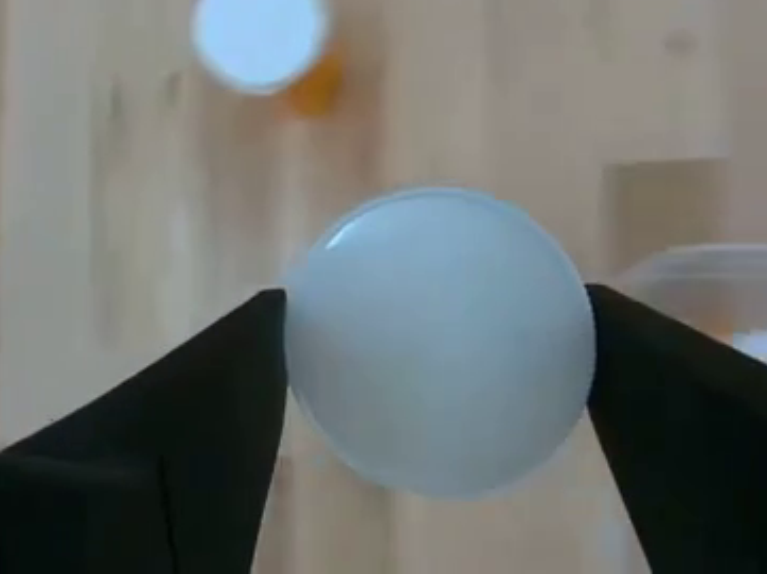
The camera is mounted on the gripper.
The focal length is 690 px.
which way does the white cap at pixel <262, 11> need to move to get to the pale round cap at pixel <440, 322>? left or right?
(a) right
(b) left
(a) right
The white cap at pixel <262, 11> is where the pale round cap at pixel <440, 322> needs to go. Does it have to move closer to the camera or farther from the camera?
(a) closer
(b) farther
(b) farther
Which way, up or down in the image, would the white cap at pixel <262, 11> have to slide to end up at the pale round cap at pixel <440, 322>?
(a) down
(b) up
(a) down
